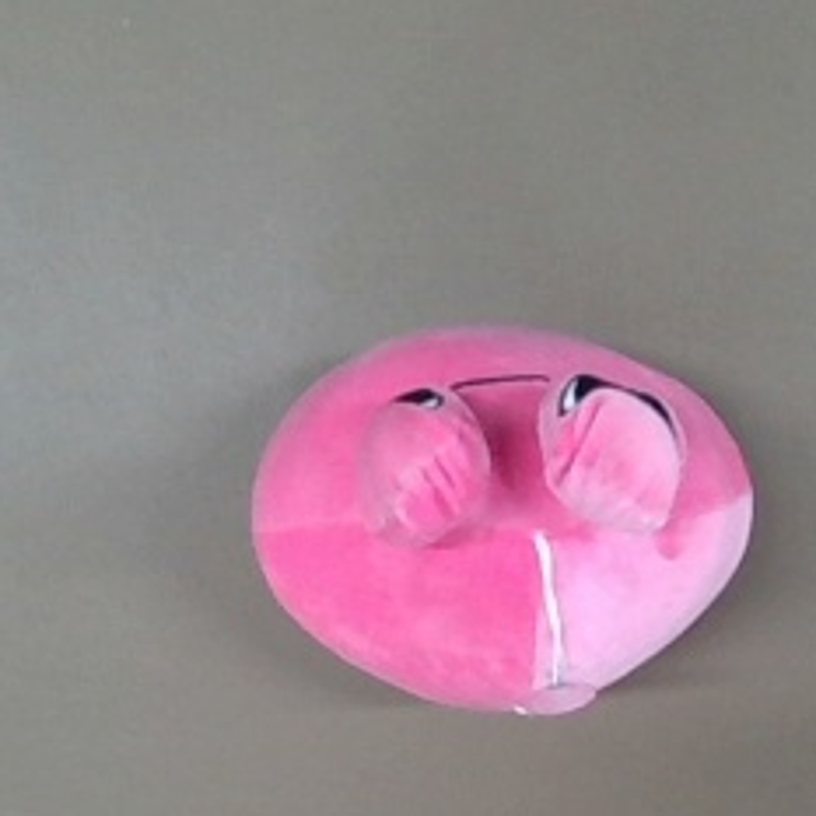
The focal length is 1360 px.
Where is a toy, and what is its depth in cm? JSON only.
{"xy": [495, 513], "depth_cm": 45.9}
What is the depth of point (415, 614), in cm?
48.7
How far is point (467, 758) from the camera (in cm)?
61.6
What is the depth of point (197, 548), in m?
0.607
